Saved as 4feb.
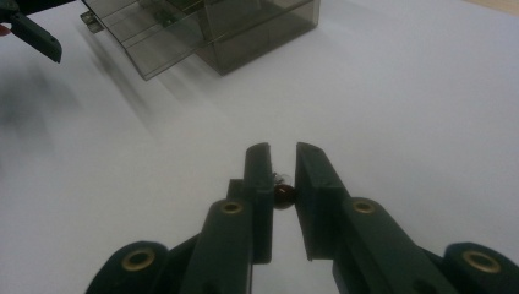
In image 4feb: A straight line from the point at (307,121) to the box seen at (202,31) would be 4.7 inches long.
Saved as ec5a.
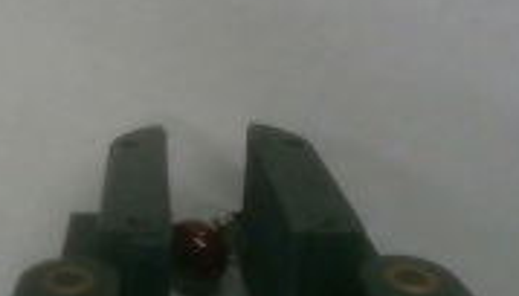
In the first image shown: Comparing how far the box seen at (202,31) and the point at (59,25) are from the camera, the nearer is the box seen at (202,31).
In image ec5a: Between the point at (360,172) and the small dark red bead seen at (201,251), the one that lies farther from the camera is the point at (360,172).
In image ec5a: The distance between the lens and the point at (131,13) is 4.9 inches.
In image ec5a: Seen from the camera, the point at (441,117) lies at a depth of 5.0 inches.
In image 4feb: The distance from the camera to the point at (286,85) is 9.8 inches.
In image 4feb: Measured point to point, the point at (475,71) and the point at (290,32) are 7.0 inches apart.
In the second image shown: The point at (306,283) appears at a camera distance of 2.9 inches.
